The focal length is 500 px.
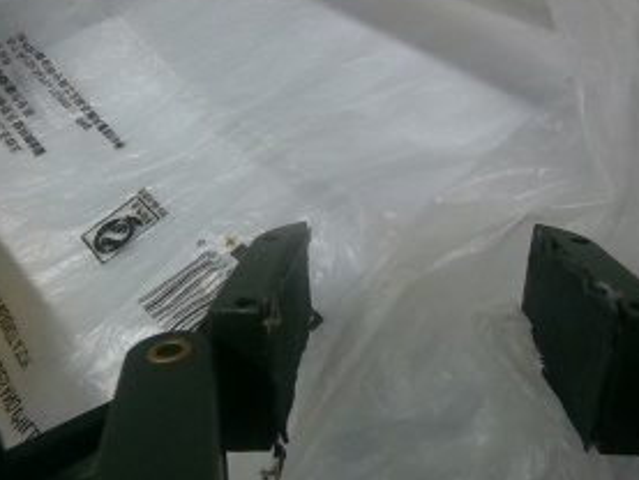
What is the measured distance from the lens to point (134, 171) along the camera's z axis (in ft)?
0.560

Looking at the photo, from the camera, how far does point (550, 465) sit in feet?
0.276

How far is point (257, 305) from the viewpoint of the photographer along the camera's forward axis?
7.1 centimetres

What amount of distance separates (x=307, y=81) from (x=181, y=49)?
0.187 feet

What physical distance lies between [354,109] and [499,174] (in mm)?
61

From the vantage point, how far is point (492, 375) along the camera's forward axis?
94 millimetres

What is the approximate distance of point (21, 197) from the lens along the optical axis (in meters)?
0.171

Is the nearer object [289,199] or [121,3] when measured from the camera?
[289,199]

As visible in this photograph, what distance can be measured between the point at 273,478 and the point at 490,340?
0.160ft

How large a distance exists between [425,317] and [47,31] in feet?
0.682

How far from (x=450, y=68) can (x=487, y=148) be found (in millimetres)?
42

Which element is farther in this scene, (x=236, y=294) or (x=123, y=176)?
(x=123, y=176)

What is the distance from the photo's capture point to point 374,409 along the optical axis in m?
0.095

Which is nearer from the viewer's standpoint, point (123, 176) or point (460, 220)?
point (460, 220)

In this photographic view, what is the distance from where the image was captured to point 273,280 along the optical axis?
0.078 m

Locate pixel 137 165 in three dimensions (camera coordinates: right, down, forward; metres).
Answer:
(-0.060, -0.025, 0.172)

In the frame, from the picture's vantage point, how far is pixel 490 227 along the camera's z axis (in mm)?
122

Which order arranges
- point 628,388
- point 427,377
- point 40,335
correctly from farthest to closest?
point 40,335, point 427,377, point 628,388

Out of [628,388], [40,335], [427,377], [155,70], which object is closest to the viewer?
[628,388]

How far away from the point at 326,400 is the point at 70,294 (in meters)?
0.088

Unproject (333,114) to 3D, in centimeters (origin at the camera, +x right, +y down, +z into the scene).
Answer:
(0.5, -4.3, 17.4)

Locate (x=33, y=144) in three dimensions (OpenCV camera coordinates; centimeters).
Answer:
(-9.9, -3.3, 18.5)

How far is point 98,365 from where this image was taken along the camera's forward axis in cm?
13.1
